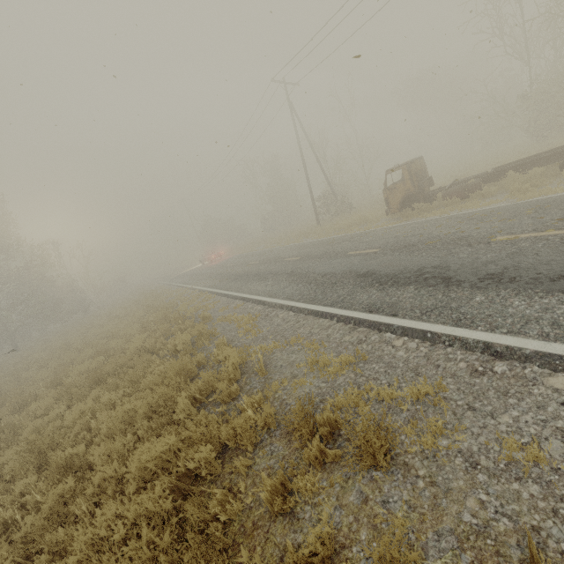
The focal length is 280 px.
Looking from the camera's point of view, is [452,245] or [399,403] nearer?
[399,403]

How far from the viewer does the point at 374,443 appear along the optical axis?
9.45ft

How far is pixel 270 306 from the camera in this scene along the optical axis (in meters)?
9.35

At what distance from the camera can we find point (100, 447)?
5051mm

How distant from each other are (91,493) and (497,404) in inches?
214

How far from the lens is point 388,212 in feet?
48.6

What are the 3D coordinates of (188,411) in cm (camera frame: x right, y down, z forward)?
(-167, 230, 503)

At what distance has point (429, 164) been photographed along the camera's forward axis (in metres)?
34.7

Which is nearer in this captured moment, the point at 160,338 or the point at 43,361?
the point at 160,338

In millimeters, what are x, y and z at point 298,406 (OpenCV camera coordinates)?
(202, 1549, 3502)

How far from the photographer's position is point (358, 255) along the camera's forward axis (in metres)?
10.1

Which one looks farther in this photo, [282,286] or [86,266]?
[86,266]

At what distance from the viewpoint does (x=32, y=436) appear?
230 inches

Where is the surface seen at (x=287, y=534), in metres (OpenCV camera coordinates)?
(0.06, 2.43, 2.72)

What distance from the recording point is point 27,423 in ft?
24.5

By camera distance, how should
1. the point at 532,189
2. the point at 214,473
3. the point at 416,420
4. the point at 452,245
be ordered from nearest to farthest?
1. the point at 416,420
2. the point at 214,473
3. the point at 452,245
4. the point at 532,189

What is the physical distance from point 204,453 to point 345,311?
3.98 metres

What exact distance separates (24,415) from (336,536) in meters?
9.92

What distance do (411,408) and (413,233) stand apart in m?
7.89

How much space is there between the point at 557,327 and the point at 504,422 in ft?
5.17

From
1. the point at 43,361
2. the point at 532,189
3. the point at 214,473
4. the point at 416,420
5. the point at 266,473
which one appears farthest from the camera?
the point at 43,361

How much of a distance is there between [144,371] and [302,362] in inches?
217

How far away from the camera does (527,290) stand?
14.3 feet
